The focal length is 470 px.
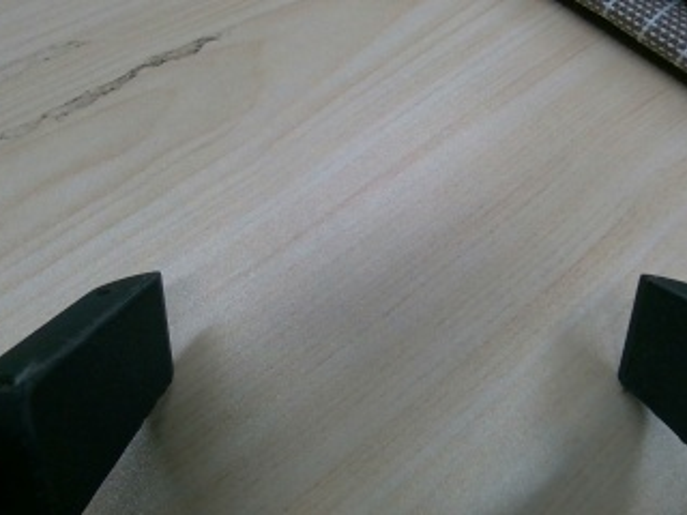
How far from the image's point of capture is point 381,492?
87 mm

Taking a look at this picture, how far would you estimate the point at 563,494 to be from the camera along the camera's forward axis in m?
0.086

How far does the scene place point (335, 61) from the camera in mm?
138

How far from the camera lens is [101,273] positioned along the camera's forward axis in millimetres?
109

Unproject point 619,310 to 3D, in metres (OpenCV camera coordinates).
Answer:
(0.061, 0.012, 0.102)

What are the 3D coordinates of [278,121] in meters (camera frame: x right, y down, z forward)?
(-0.018, -0.037, 0.128)

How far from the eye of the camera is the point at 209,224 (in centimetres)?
11.4

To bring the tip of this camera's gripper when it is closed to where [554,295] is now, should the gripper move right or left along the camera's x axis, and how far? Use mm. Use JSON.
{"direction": "right", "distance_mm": 35}

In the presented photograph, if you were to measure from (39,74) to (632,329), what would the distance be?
16.6 cm

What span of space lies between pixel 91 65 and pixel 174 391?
103 mm

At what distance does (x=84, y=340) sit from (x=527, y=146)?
0.110m

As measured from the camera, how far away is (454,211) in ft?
0.374

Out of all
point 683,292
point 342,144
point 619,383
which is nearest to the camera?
point 683,292

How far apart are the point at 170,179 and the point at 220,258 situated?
0.028m

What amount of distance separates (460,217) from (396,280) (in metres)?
0.023

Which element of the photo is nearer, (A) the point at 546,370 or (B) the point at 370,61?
(A) the point at 546,370

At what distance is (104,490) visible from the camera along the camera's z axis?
86 millimetres

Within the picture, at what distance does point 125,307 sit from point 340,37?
108mm

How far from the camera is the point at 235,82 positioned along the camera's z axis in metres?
0.135

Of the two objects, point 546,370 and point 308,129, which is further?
point 308,129

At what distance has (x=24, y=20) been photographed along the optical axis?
149mm

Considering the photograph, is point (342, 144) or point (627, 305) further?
point (342, 144)

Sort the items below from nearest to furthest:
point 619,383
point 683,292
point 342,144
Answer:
1. point 683,292
2. point 619,383
3. point 342,144

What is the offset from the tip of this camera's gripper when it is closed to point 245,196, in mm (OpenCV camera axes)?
(-37, -23, 4)

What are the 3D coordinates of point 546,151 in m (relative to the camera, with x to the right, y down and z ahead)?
(0.054, -0.028, 0.122)

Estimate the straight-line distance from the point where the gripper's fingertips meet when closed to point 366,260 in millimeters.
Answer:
11

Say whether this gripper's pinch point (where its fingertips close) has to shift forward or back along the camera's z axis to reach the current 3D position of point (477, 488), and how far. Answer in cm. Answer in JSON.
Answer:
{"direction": "back", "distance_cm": 2.6}
